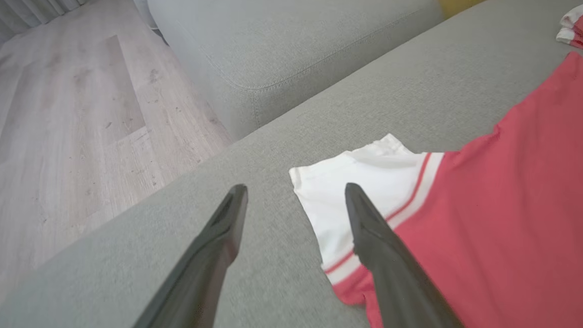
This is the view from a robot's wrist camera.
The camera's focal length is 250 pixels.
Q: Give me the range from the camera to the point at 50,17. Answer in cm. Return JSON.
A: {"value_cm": 237.5}
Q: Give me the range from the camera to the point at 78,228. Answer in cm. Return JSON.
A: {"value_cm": 76.2}
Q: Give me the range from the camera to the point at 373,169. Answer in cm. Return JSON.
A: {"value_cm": 24.0}
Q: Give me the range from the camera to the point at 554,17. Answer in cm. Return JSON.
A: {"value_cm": 36.6}
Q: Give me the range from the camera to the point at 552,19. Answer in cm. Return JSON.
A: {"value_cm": 36.3}
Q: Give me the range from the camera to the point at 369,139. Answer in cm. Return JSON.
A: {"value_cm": 27.6}
